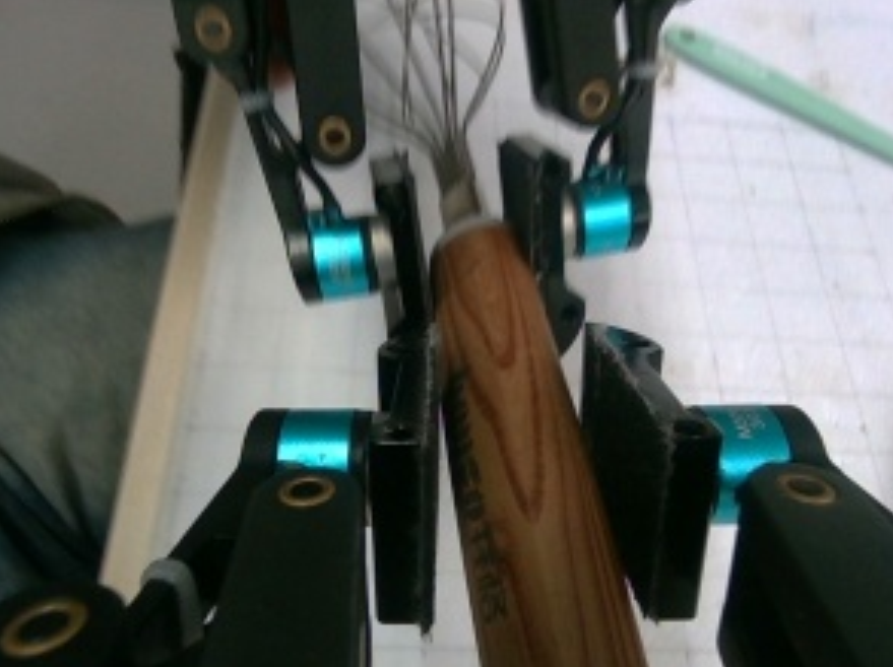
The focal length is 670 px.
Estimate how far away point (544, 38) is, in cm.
11.4
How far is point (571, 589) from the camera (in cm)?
7.1
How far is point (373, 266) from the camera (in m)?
0.118
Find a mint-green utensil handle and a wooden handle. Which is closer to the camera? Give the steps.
Mint-green utensil handle: at (690, 44), depth ≈ 28.0 cm
Wooden handle: at (565, 665), depth ≈ 6.8 cm
Compare the depths: 6.8 < 28.0
Closer to the camera: wooden handle
